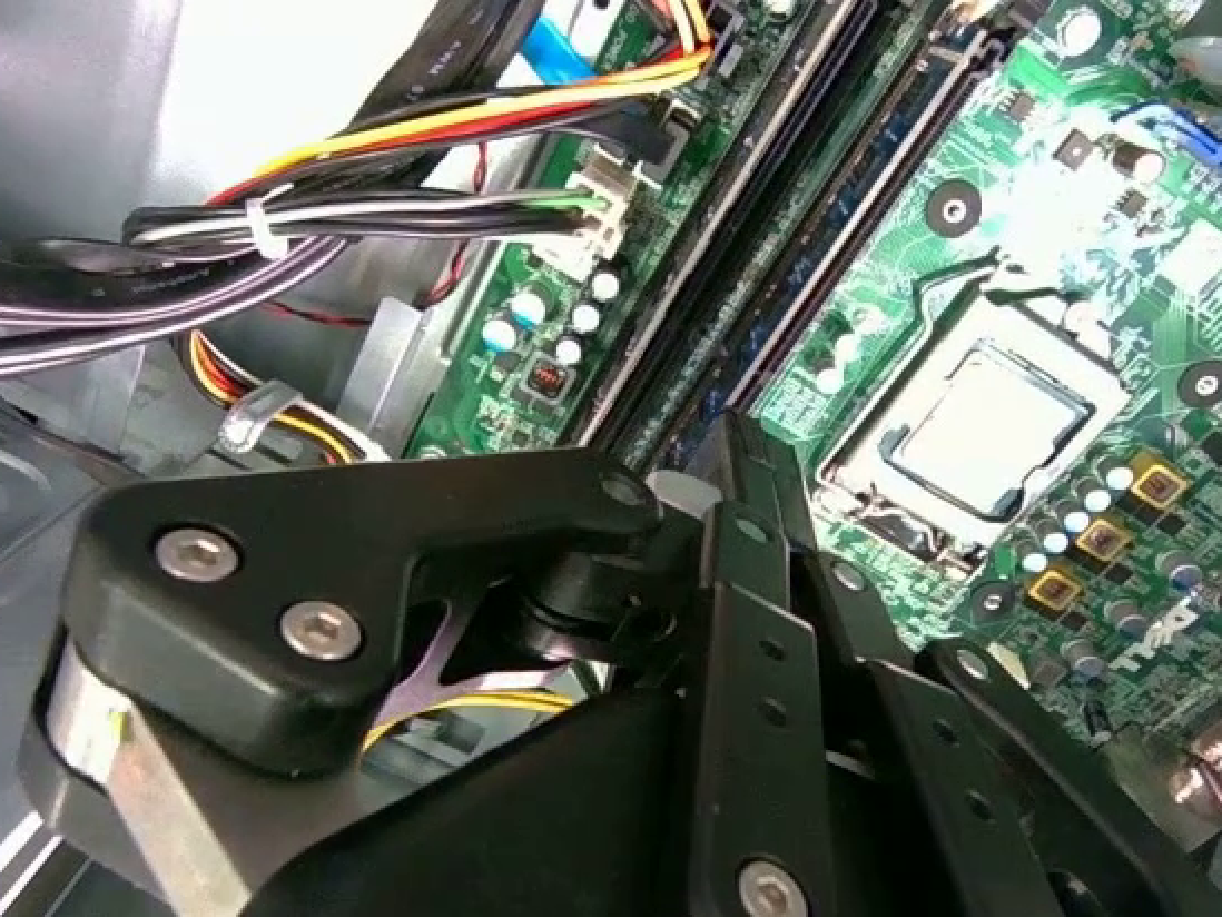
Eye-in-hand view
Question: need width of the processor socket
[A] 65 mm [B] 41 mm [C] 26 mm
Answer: A

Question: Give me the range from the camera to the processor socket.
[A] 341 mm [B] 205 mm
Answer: B

